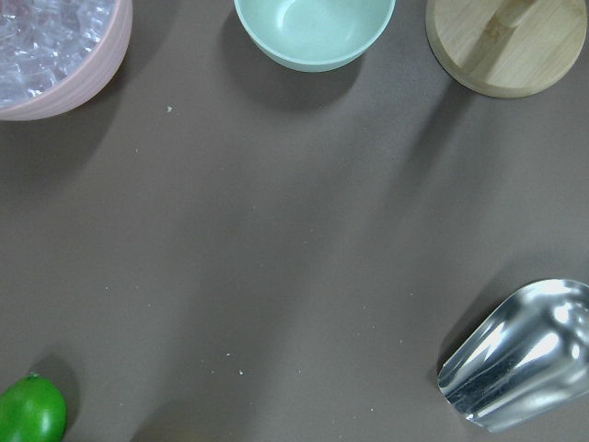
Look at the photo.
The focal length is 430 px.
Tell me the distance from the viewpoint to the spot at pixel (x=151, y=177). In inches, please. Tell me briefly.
The spot at pixel (x=151, y=177) sits about 15.3 inches away.
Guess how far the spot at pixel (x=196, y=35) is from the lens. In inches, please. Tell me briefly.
Around 15.9 inches.
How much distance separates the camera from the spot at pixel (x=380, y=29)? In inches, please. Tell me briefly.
It's 13.6 inches away.
